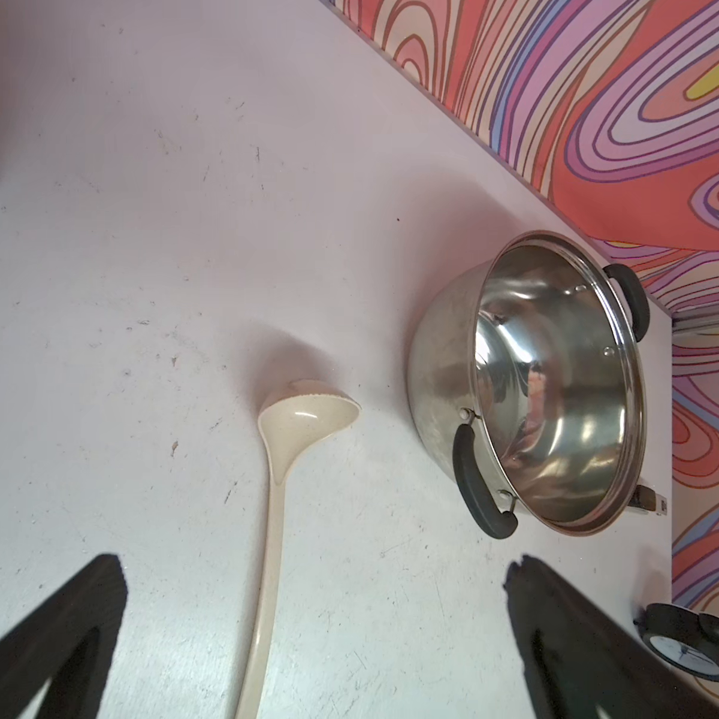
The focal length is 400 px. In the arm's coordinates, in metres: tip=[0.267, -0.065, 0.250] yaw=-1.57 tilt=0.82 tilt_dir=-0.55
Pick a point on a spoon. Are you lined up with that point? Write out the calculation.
Spoon: pixel (309, 410)
Spot straight below the gripper: (161, 486)
Gap right in the image ~ 0.108 m
Gap up in the image ~ 0.055 m
Image right, in the arm's axes = (cos(yaw), sin(yaw)) = (cos(-1.57), sin(-1.57)) = (0.001, -1.000)
Image up, in the arm's axes = (-sin(yaw), cos(yaw)) = (1.000, 0.001)
Move = gap right * image right + gap up * image up = 0.108 * (0.001, -1.000) + 0.055 * (1.000, 0.001) = (0.055, -0.108) m
Target = tip + move = (0.267, -0.065) + (0.055, -0.108) = (0.322, -0.173) m
Length of the move = sqrt(0.055**2 + (-0.108)**2) = 0.121 m
Lined up (within 0.02 m)? 0.121 >= 0.02, so no
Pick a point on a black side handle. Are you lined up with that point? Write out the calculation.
Black side handle: pixel (497, 522)
Spot straight below the gripper: (161, 486)
Gap right in the image ~ 0.211 m
Gap up in the image ~ -0.023 m
Image right, in the arm's axes = (cos(yaw), sin(yaw)) = (cos(-1.57), sin(-1.57)) = (0.001, -1.000)
Image up, in the arm's axes = (-sin(yaw), cos(yaw)) = (1.000, 0.001)
Move = gap right * image right + gap up * image up = 0.211 * (0.001, -1.000) + (-0.023) * (1.000, 0.001) = (-0.023, -0.211) m
Target = tip + move = (0.267, -0.065) + (-0.023, -0.211) = (0.244, -0.276) m
Length of the move = sqrt((-0.023)**2 + (-0.211)**2) = 0.212 m
Lined up (within 0.02 m)? 0.212 >= 0.02, so no
